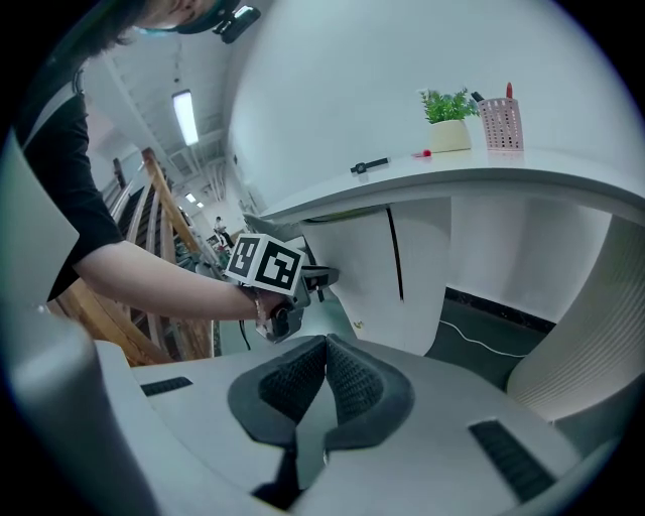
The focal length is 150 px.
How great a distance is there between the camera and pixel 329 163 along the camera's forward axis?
0.91 meters

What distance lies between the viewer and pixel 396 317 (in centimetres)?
36.9

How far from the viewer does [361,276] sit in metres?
0.31

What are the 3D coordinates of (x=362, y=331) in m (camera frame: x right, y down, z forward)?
(0.119, 0.229, 0.443)

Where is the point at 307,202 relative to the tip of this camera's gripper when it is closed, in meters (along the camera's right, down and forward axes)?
(-0.012, -0.117, 0.065)

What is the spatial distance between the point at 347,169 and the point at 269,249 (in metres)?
0.86

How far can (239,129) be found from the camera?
1624 millimetres

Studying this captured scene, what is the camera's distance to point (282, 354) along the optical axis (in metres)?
0.08

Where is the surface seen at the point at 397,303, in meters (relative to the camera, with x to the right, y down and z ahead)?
(0.177, 0.112, 0.340)

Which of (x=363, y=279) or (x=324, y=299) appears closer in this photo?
(x=363, y=279)

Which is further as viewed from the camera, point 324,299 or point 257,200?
point 257,200

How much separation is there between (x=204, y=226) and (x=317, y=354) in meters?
5.46

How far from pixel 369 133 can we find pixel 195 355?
168.3 cm

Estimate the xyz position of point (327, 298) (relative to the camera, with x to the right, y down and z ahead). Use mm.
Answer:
(22, 326, 1179)

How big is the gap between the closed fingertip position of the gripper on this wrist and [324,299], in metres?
1.11

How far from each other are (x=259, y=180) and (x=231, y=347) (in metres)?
2.21

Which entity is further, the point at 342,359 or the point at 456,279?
the point at 456,279

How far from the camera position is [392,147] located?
0.56m

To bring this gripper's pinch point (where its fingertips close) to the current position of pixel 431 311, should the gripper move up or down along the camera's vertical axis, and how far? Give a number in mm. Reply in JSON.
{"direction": "down", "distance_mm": 108}

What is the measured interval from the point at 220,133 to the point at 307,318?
3593mm

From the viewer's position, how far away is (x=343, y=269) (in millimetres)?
314

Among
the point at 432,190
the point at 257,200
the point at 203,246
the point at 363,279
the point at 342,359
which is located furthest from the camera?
the point at 257,200

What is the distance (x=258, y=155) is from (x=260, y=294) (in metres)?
2.09

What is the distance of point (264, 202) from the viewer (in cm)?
249.7

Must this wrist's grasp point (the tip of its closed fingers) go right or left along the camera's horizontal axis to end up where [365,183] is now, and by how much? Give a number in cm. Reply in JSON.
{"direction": "right", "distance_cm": 4.5}

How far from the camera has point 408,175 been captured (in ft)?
0.35

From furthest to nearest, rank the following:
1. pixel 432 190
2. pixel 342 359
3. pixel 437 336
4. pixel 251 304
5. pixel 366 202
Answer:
pixel 437 336 → pixel 251 304 → pixel 366 202 → pixel 432 190 → pixel 342 359
